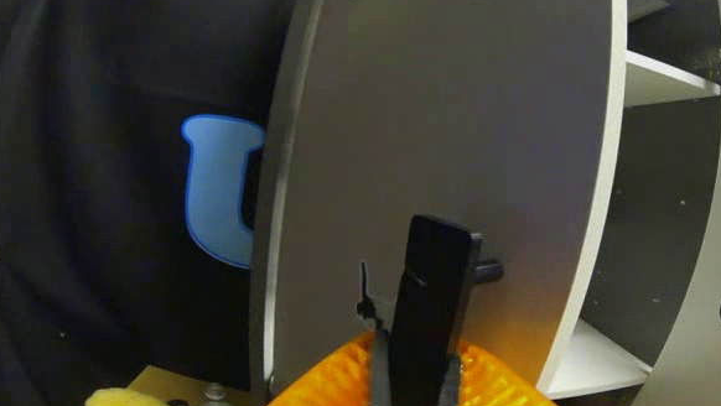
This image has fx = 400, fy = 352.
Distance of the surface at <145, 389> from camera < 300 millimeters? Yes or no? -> no
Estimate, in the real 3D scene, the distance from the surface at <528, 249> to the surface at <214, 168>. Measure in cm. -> roughly 67.2 centimeters
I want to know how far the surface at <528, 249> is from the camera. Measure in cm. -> roughly 14.3 centimeters
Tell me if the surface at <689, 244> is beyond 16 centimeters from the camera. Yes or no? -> yes
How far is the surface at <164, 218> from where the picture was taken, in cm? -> roughly 72.6 centimeters
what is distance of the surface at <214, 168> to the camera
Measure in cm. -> roughly 71.5 centimeters
